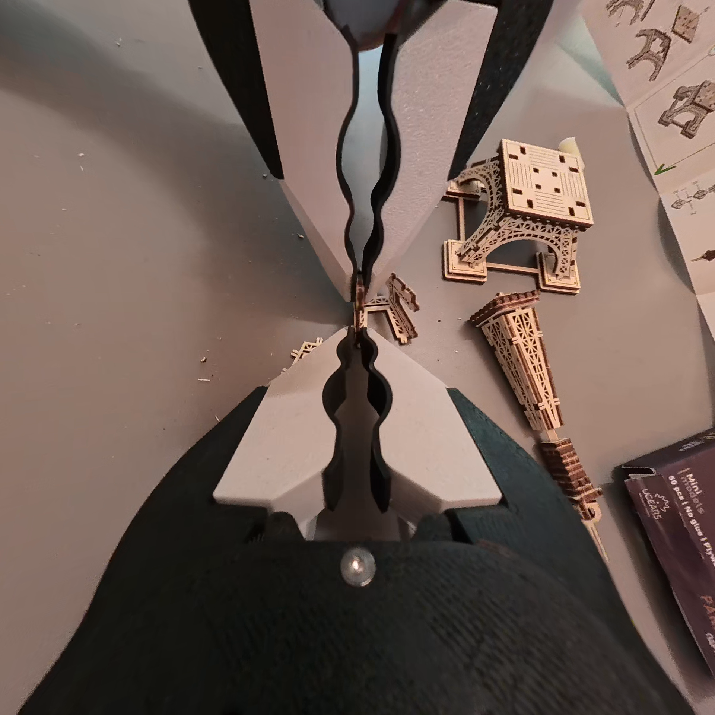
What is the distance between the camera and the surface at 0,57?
Roughly 18 cm.

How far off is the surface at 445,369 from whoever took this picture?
16 cm, roughly.

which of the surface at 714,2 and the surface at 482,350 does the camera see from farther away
The surface at 714,2, by depth.

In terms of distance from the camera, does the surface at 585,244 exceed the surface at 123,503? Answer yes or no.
yes

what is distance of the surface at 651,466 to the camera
Looks like 14 cm.

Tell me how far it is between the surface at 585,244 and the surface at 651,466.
Somewhere around 14 cm.

